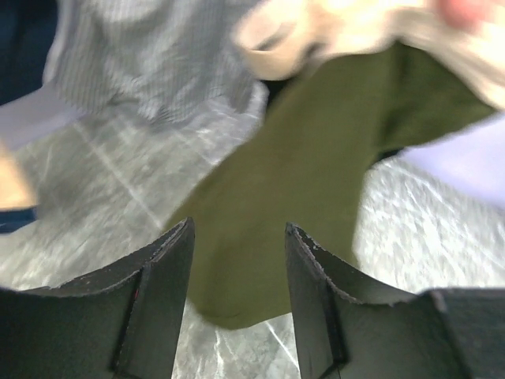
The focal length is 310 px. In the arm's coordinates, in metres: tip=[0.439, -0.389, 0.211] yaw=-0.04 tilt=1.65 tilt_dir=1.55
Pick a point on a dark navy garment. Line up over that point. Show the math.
Dark navy garment: pixel (28, 21)
Where the gripper would land: (202, 350)
Offset right in the picture ≈ -0.208 m
Offset up in the picture ≈ 0.222 m
Picture right, in the arm's axes = (cos(yaw), sin(yaw)) = (cos(-0.04), sin(-0.04)) = (0.999, -0.040)
Picture up, in the arm's axes = (-sin(yaw), cos(yaw)) = (0.040, 0.999)
Move = offset right × picture right + offset up × picture up = -0.208 × (0.999, -0.040) + 0.222 × (0.040, 0.999) = (-0.199, 0.230) m
New position = tip + move = (0.439, -0.389) + (-0.199, 0.230) = (0.240, -0.159) m
Length of the move = √((-0.199)² + 0.230²) = 0.304 m
Lined up to begin with (within 0.02 m)? 0.304 ≥ 0.02, so no
